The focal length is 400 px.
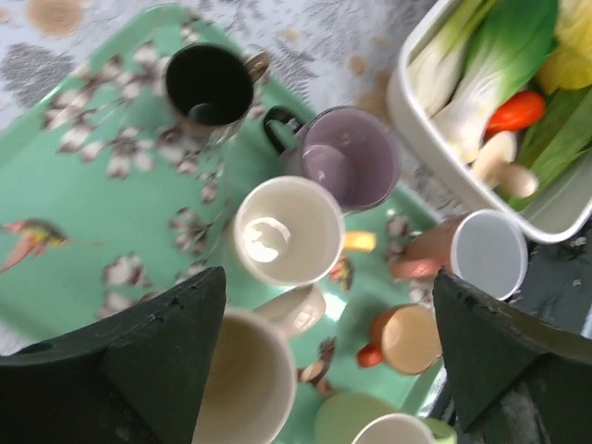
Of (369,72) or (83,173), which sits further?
(369,72)

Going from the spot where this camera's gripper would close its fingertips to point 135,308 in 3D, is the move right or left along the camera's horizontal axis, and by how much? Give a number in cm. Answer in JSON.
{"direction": "left", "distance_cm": 5.2}

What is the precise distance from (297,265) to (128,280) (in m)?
0.148

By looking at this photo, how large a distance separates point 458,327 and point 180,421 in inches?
3.24

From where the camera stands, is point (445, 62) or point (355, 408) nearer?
point (355, 408)

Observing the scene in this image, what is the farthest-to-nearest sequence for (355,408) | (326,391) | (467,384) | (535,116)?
(535,116) > (326,391) > (355,408) > (467,384)

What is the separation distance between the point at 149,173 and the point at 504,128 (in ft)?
1.261

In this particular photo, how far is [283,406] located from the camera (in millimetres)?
244

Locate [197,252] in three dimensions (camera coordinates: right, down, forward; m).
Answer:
(-0.089, 0.028, 0.373)

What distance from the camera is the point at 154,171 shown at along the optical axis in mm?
372

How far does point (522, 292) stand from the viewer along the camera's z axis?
465mm

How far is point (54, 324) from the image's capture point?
0.339 metres

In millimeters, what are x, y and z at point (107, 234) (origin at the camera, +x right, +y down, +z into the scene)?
(-161, 11, 356)

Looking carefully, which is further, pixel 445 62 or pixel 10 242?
pixel 445 62

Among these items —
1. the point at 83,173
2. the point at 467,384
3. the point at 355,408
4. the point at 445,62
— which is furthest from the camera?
the point at 445,62

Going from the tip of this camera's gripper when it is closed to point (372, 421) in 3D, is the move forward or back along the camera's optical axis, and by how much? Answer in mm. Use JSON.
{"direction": "forward", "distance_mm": 144}

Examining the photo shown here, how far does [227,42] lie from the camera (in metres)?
0.407

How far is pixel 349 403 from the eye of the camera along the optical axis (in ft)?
1.131

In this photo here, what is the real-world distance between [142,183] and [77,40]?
0.465ft

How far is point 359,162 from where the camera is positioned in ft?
1.288

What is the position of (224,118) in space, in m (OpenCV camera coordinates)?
(-0.067, -0.097, 0.384)

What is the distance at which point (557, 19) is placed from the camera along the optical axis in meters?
0.413

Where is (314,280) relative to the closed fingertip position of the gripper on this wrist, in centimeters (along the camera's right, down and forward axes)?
(0.2, 2.3, 14.2)

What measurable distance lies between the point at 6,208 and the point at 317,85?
0.304 m

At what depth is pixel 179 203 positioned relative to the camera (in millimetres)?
374

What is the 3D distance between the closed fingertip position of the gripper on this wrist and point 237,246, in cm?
14.3

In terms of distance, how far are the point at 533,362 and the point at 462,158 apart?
1.172ft
